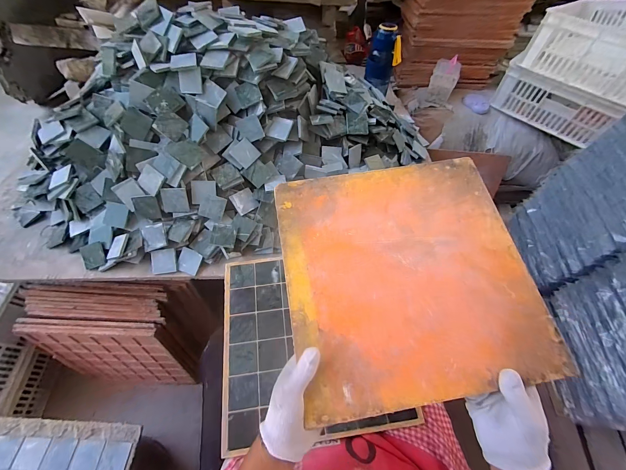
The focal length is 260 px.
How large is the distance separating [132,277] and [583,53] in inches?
51.71

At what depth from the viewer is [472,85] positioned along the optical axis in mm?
1074

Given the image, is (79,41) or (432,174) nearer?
(432,174)

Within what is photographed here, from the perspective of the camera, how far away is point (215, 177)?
0.572m

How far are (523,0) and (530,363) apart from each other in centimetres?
105.7

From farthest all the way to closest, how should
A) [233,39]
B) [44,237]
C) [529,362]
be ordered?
[44,237] → [233,39] → [529,362]

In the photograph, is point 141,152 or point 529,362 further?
point 141,152

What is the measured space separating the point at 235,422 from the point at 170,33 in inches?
29.36

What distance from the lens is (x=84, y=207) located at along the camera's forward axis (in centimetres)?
57.8

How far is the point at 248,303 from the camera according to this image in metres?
0.526

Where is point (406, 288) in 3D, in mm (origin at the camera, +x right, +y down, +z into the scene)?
(125, 72, 352)

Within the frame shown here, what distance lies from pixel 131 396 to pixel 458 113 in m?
1.476

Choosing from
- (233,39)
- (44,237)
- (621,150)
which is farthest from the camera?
(621,150)

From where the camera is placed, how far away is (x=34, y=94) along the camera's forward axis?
59.32 inches

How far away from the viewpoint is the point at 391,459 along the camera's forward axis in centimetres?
38.4

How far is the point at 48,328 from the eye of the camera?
64.9cm

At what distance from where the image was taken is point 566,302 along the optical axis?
805mm

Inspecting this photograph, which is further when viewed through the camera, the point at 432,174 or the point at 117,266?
the point at 117,266

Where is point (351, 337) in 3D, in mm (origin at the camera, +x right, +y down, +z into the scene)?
(48, 127, 327)

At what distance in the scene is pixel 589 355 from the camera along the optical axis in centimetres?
70.8

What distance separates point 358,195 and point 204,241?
353 mm

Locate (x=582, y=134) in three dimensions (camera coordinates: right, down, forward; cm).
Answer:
(91.1, -33.9, 89.2)

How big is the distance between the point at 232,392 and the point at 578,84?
1222mm
